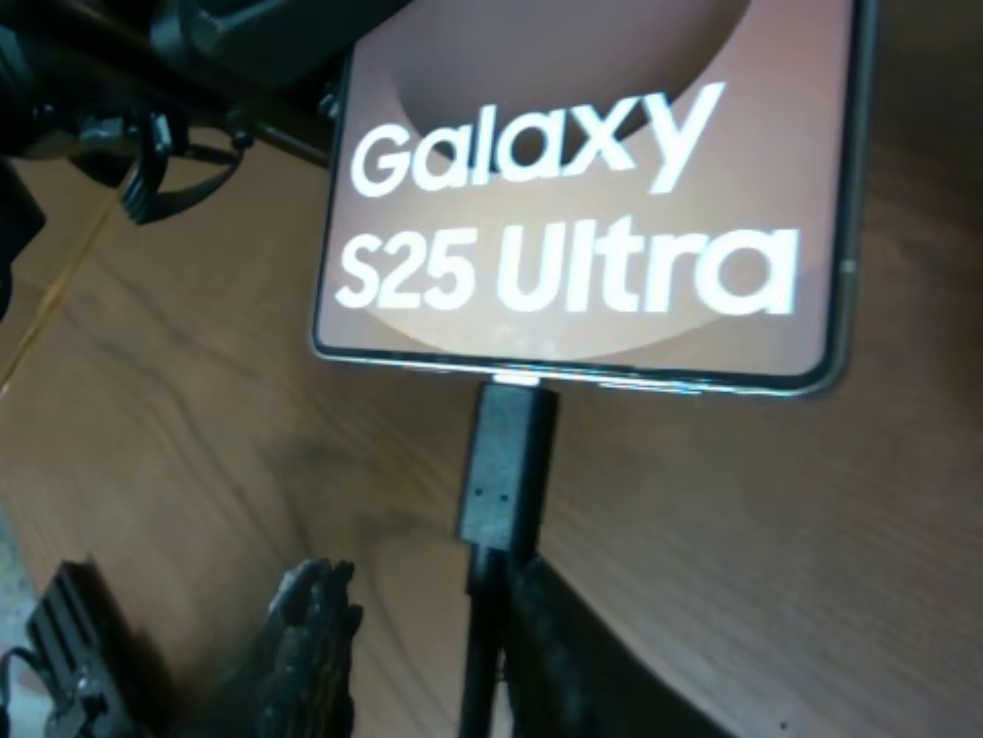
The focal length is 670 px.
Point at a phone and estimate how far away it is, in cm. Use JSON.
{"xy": [599, 152], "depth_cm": 8.8}
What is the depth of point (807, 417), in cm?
25.4
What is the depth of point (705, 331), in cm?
7.8
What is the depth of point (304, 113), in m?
0.135
